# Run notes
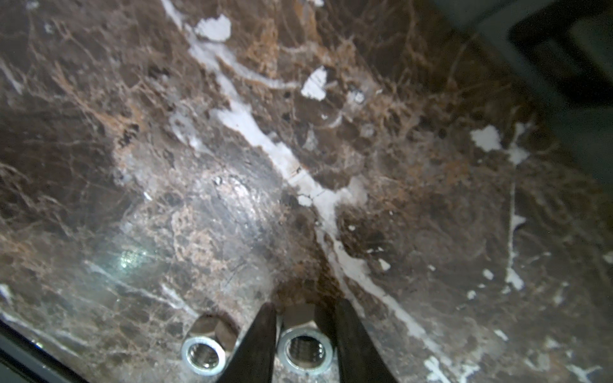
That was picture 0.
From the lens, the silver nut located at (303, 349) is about 9.4cm away.
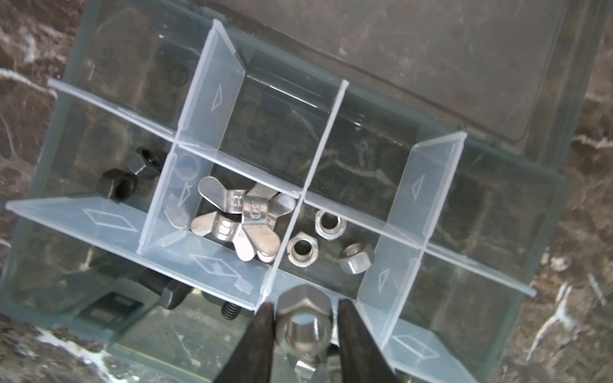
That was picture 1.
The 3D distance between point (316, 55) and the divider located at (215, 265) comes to 16.1cm.
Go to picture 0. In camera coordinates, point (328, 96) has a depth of 7.7cm.
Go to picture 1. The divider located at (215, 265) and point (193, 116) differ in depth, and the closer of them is point (193, 116).
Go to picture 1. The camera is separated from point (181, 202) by 14.1cm.
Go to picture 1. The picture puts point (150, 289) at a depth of 17.6cm.
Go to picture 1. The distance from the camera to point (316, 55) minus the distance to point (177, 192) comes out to 3.6cm.
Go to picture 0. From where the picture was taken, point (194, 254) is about 9.6cm away.
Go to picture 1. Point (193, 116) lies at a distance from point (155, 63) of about 9.0cm.
